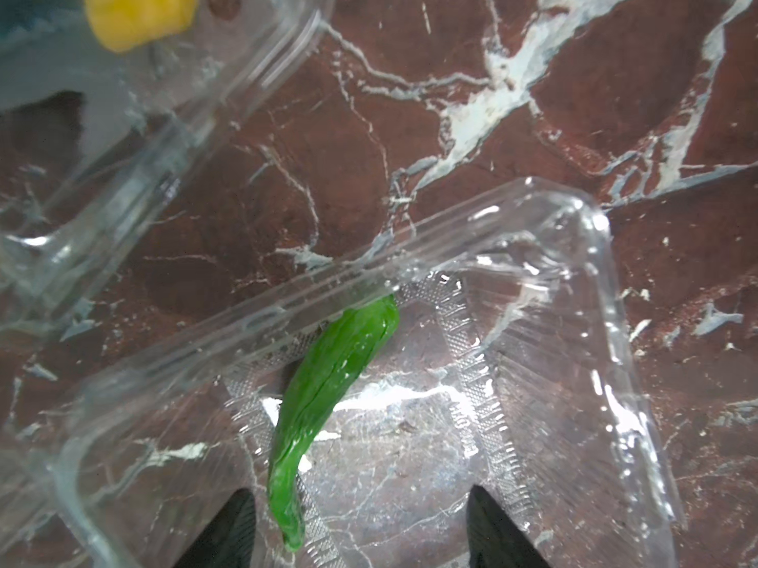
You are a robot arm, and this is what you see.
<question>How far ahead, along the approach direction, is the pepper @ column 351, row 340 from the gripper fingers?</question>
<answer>37 mm</answer>
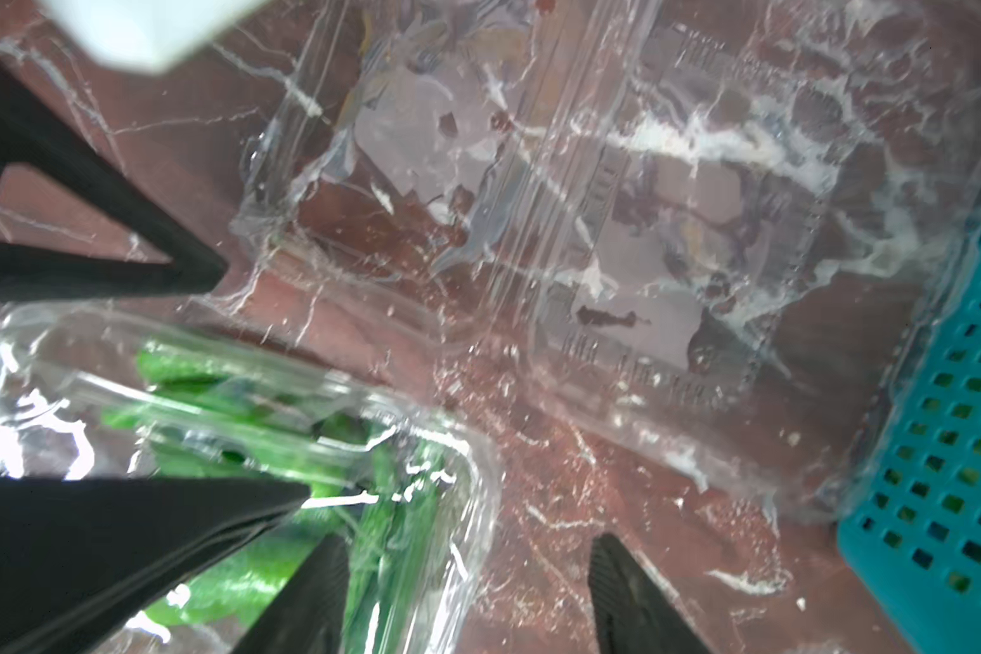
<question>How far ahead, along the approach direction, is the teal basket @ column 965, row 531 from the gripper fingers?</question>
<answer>40 mm</answer>
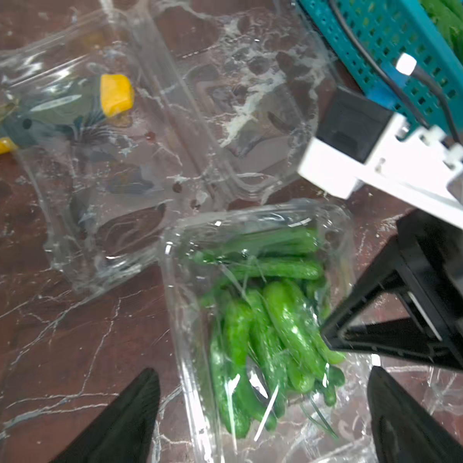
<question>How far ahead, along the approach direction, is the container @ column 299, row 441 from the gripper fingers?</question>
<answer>60 mm</answer>
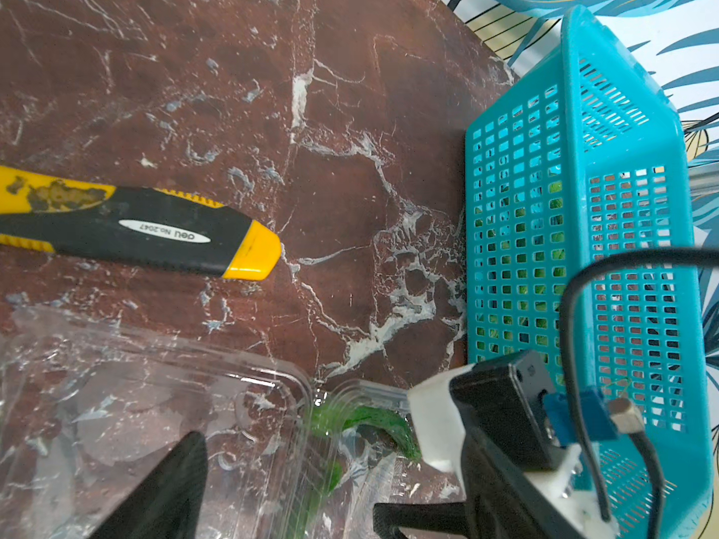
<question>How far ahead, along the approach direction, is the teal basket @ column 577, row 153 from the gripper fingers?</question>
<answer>154 mm</answer>
